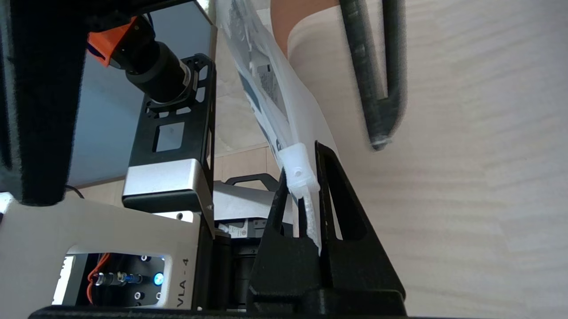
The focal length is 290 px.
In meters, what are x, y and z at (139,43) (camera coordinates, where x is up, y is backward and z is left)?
(0.173, -0.423, 0.221)

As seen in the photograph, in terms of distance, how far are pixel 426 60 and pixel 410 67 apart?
0.012 metres

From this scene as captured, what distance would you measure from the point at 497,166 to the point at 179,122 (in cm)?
48.1

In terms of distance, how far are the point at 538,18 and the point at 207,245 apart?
45.9cm

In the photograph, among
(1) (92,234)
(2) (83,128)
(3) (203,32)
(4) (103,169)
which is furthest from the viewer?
(3) (203,32)

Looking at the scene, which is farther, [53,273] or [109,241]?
[109,241]

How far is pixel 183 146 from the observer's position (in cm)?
48.9

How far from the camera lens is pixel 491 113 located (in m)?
0.182

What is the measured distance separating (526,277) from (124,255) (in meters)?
0.489

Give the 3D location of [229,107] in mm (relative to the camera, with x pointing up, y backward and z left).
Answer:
(249, -1381, 279)

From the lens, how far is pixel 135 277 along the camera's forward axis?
0.433 metres

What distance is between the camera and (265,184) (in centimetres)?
85.8

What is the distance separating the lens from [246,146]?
49.03 inches

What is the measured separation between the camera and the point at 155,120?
53.8 centimetres

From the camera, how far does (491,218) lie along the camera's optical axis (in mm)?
162

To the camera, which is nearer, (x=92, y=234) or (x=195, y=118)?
(x=92, y=234)

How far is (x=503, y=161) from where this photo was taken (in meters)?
0.171

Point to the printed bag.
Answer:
(266, 93)
